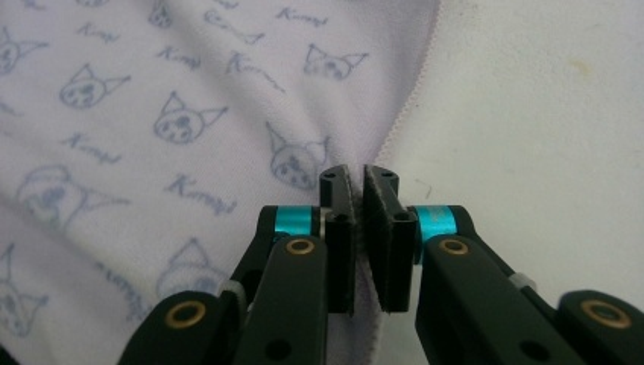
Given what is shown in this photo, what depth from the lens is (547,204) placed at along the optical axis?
0.114 m

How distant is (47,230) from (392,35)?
157 mm

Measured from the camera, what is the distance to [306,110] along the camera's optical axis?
0.122m

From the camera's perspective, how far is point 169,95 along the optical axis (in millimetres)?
135

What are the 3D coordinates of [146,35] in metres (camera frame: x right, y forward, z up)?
(-0.088, 0.166, 0.074)

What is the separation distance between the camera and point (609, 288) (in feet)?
0.327

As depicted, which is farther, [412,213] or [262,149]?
[262,149]

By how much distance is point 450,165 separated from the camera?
0.405 ft

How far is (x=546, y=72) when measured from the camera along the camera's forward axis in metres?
0.145

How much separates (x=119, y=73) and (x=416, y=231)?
0.149 meters

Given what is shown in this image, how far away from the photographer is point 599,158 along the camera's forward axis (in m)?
0.122

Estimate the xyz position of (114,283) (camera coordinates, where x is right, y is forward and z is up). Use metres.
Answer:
(-0.056, 0.089, -0.027)

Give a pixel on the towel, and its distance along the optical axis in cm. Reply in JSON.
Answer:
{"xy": [152, 130], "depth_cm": 12.3}

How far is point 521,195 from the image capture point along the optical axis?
116 millimetres

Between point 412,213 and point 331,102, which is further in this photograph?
point 331,102

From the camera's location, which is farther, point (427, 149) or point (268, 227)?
point (427, 149)

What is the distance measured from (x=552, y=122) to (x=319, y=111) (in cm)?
9.4
